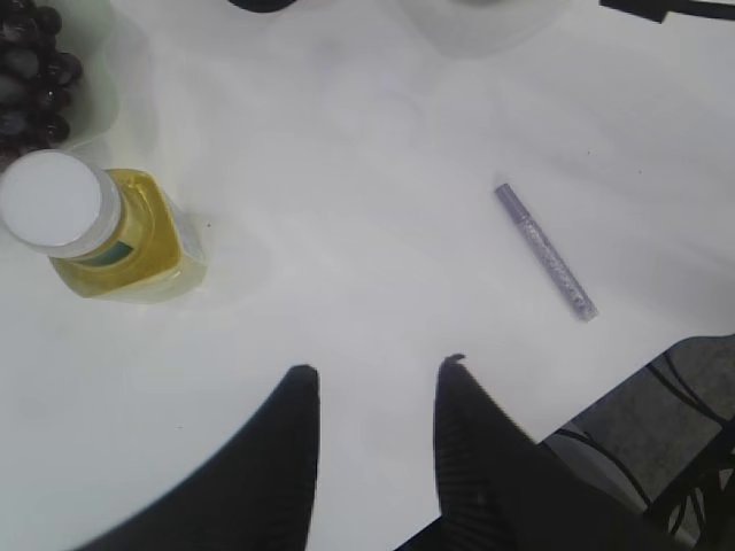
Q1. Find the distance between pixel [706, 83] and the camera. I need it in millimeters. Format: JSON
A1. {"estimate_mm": 503}

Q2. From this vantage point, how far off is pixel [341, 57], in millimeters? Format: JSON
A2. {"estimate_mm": 453}

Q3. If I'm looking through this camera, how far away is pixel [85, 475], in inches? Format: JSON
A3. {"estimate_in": 15.5}

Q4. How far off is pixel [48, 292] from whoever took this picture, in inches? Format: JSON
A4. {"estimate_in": 15.8}

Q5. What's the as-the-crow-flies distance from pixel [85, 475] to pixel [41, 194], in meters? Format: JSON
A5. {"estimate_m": 0.261}

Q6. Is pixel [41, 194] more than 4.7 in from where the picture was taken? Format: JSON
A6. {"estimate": true}

